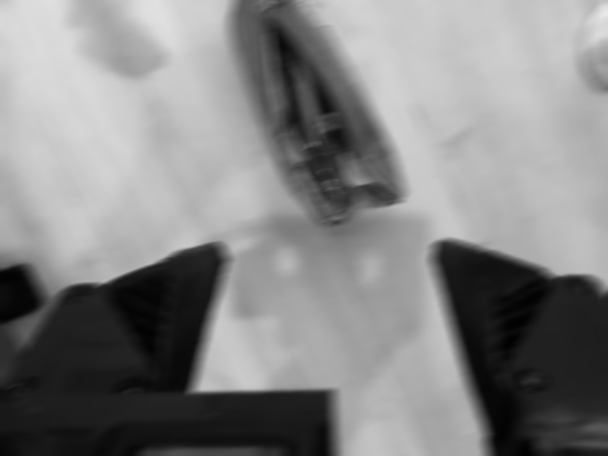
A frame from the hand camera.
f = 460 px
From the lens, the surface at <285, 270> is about 18.5 inches away.
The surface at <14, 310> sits 17.6 inches from the camera.
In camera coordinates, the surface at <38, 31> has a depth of 17.2 inches.
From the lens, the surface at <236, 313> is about 18.5 inches away.
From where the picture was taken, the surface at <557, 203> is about 18.6 inches away.
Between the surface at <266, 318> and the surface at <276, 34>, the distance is 10.5 inches.
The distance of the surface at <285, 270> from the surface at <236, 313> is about 2.6 inches.
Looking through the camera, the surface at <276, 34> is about 14.6 inches away.
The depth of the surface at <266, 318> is 18.6 inches.
